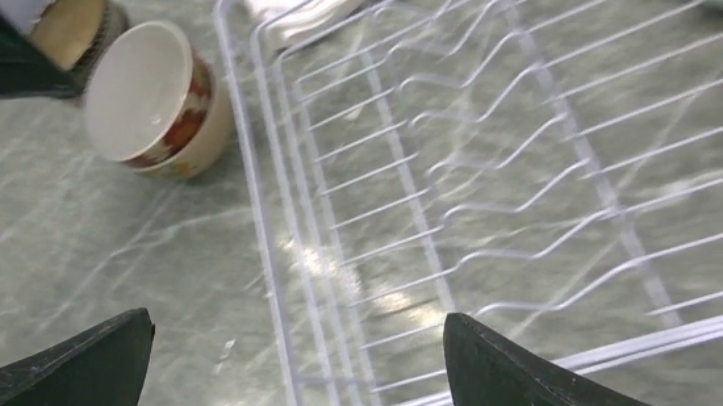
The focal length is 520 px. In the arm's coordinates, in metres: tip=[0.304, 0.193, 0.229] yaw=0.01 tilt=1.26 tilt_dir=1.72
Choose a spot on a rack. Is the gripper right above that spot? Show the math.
Rack: pixel (493, 147)
Going straight down, the gripper lands at: (436, 395)
Error right in the picture ≈ 0.056 m
Error up in the picture ≈ 0.171 m
Picture right, in the arm's axes = (cos(yaw), sin(yaw)) = (cos(0.01), sin(0.01)) = (1.000, 0.010)
Picture up, in the arm's axes = (-sin(yaw), cos(yaw)) = (-0.010, 1.000)
Move = error right · picture right + error up · picture up = 0.056 · (1.000, 0.010) + 0.171 · (-0.010, 1.000) = (0.054, 0.172) m
Goal = tip + move = (0.304, 0.193) + (0.054, 0.172) = (0.358, 0.365) m
Distance to move = √(0.054² + 0.172²) = 0.180 m
Lined up (within 0.02 m)? 0.180 ≥ 0.02, so no
